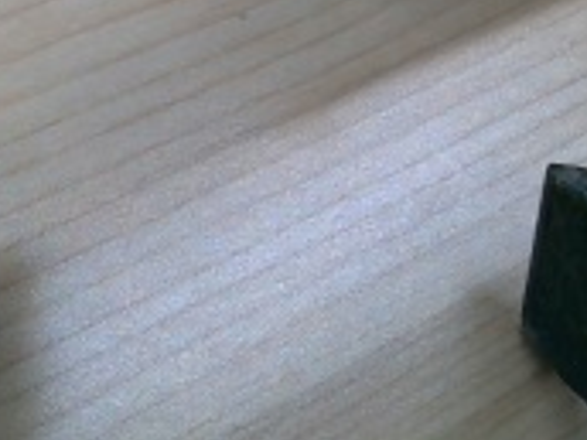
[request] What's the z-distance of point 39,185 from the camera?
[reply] Roughly 109 mm from the viewpoint.
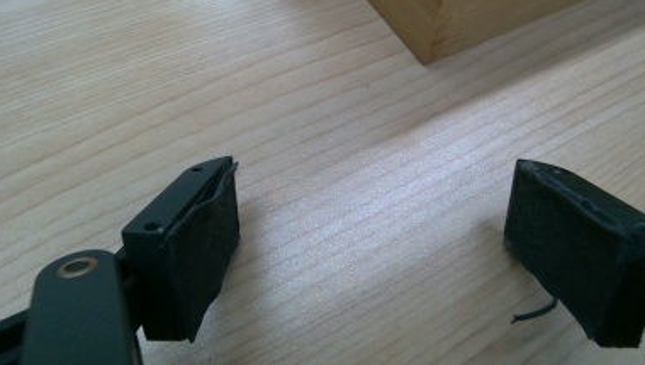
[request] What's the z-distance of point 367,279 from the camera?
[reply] Roughly 98 mm from the viewpoint.
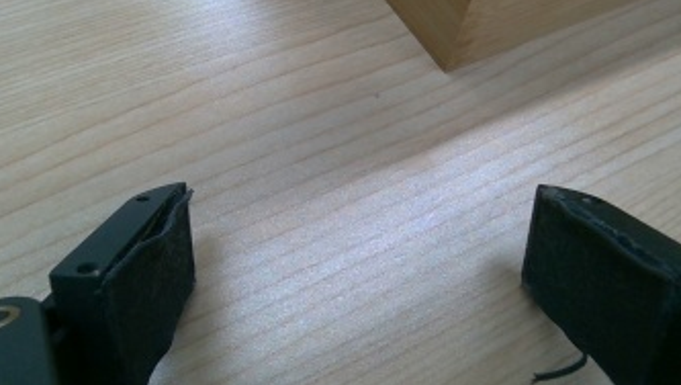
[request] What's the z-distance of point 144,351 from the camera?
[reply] Roughly 66 mm from the viewpoint.
